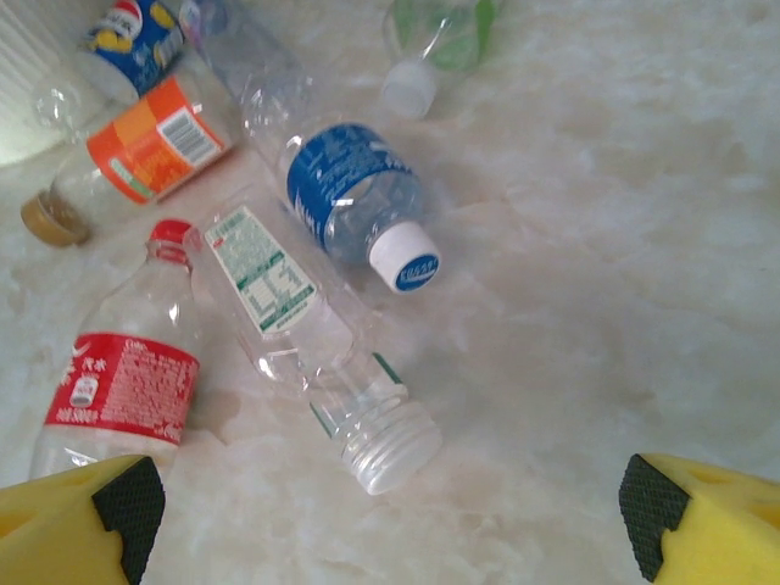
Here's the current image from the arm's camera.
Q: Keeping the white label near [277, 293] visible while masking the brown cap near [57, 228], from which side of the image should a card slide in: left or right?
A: left
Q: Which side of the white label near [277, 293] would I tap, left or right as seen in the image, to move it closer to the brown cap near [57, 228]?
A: right
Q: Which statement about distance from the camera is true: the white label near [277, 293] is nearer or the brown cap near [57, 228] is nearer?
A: the white label is nearer
